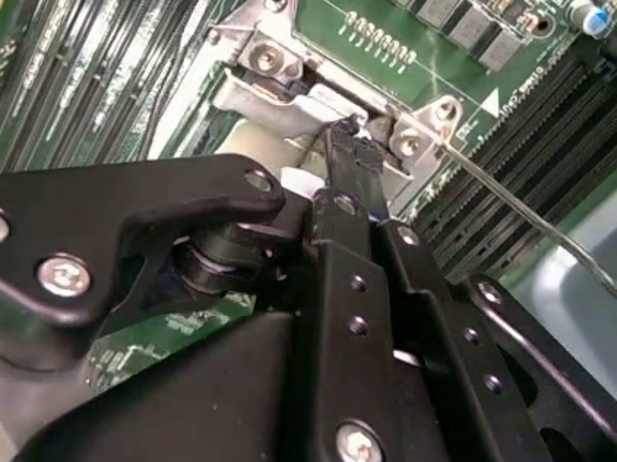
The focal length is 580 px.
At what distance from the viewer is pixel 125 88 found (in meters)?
0.151

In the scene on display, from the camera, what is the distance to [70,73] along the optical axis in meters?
0.147

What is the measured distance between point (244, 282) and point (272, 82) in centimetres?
6.1

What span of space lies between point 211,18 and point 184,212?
6.9 cm

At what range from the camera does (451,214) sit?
18.0cm

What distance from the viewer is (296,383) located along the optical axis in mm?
74

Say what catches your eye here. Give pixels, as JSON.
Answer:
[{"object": "thin wire locking lever", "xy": [544, 225]}]

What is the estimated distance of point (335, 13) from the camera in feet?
0.470

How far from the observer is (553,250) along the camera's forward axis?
19.2cm

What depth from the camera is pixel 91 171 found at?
0.089 metres

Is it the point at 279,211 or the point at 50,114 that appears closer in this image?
the point at 279,211

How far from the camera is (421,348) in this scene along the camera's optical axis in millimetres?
98

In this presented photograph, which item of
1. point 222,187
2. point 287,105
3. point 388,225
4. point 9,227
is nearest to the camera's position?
point 9,227

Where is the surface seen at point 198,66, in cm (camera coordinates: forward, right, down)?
(14.9, -2.9, -4.3)

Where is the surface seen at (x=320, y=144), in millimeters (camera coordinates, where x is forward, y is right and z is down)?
(157, 3, -24)

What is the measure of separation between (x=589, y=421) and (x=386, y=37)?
0.324ft

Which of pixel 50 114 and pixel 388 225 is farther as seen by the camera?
pixel 50 114
